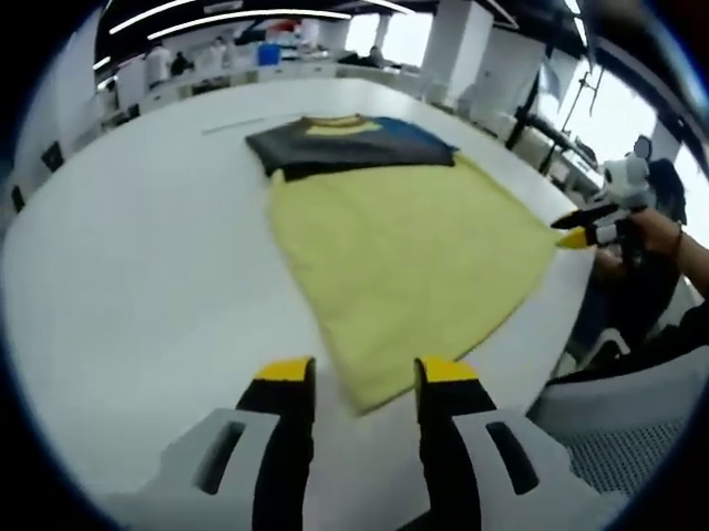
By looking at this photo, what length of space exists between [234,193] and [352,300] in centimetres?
17.0

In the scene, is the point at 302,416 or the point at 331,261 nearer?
the point at 302,416

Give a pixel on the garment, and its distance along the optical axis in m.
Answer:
(399, 249), 0.196 m

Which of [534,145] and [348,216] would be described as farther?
[534,145]

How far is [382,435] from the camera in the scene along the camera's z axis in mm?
104

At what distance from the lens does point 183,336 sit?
0.116 m

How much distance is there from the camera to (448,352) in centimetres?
14.3

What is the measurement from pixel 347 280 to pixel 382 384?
0.076 m

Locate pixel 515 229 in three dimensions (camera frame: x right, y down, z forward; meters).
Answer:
(0.196, -0.039, 0.256)

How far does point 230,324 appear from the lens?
0.131 meters

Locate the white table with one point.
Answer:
(143, 278)

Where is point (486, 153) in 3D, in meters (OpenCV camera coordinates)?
(0.282, -0.244, 0.445)

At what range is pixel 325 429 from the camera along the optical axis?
10.2 centimetres

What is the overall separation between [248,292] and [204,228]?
87 mm

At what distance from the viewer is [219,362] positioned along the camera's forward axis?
4.46 inches

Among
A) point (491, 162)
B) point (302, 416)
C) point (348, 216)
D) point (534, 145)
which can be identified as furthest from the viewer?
point (534, 145)

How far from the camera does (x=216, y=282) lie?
0.147 m

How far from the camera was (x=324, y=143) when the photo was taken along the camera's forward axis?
0.302m
